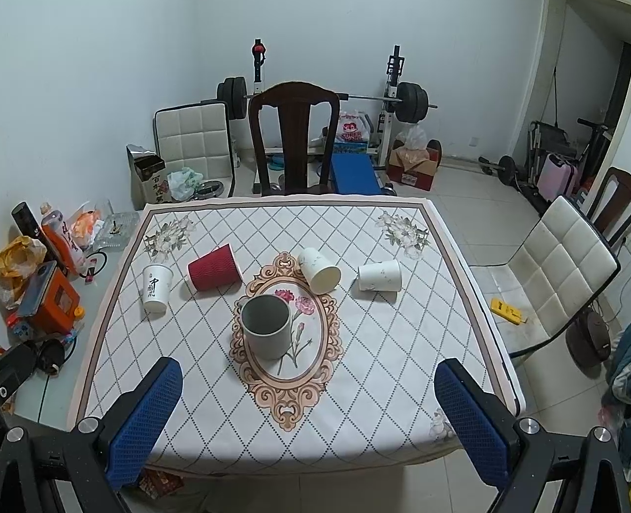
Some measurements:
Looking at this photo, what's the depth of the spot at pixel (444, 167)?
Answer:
2.69 meters
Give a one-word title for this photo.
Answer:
Cups
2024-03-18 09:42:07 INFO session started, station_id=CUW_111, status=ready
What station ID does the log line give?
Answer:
The station ID is CUW_111.
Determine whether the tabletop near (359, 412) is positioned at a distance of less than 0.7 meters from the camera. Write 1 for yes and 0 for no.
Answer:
1
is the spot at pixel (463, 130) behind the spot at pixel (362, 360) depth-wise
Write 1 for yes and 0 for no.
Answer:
1
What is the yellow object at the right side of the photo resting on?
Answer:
A white chair seat
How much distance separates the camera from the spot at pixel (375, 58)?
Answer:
2.01 meters
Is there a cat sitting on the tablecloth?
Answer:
No, there is no cat on the tablecloth.
